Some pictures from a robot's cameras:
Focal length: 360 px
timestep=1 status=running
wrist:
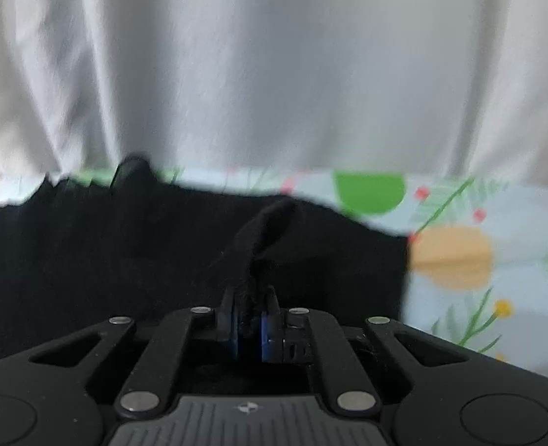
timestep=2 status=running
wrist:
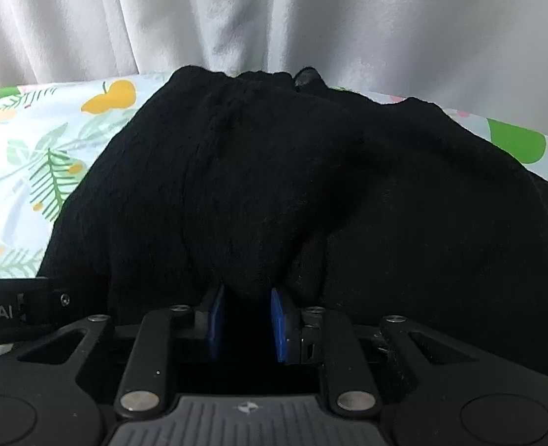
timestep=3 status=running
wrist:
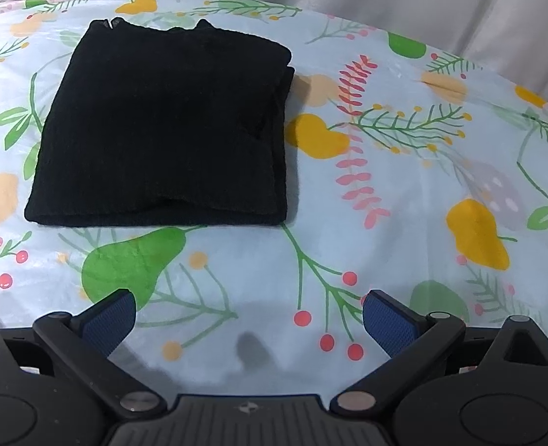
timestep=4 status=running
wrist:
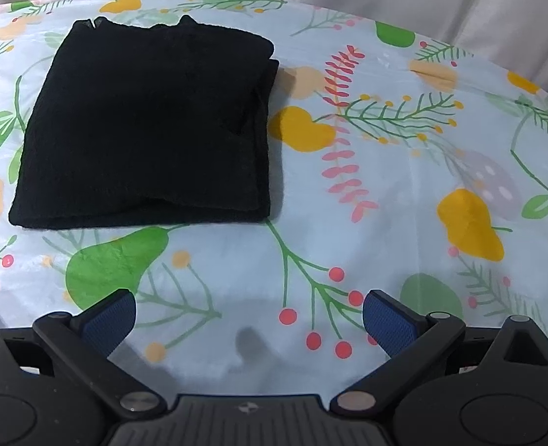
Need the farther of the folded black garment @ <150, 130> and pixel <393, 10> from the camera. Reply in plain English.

Pixel <393, 10> is deeper.

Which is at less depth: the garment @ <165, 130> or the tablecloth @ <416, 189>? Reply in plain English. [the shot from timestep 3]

The garment is nearer the lens.

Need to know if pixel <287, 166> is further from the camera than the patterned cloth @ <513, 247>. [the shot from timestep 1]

yep

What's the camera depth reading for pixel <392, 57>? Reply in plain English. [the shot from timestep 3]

45.4cm.

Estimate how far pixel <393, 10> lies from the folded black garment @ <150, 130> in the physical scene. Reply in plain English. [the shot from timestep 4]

approx 42.2cm

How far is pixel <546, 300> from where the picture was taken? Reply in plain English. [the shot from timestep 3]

I'd say 29.0cm.

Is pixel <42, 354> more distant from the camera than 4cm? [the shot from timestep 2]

yep

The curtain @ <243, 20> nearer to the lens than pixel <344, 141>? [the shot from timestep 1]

yep

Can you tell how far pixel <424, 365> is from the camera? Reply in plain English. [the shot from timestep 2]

Maybe 6.8cm.

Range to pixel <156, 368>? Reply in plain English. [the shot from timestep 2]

It's roughly 6.6cm from the lens.

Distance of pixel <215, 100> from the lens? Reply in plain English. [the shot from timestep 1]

Its depth is about 30.5cm.

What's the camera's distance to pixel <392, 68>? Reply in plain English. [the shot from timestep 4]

About 42.4cm.

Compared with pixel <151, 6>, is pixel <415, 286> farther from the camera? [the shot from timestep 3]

nope

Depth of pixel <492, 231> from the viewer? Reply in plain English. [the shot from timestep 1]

The depth is 24.4cm.

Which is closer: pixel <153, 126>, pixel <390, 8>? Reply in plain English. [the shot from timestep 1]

Should be pixel <390, 8>.

